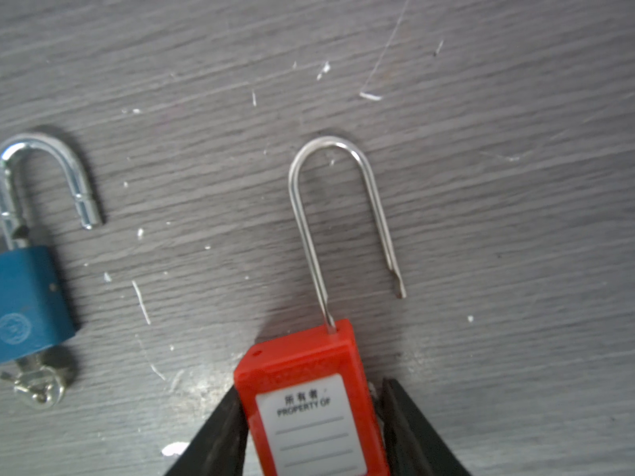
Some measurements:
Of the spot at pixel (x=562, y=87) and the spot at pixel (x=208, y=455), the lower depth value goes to the spot at pixel (x=208, y=455).
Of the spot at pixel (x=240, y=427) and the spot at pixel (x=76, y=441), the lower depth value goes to the spot at pixel (x=240, y=427).
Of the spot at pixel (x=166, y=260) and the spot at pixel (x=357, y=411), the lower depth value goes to the spot at pixel (x=357, y=411).
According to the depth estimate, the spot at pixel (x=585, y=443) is 9.6 cm from the camera.
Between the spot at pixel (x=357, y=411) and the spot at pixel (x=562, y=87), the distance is 11.7 cm.
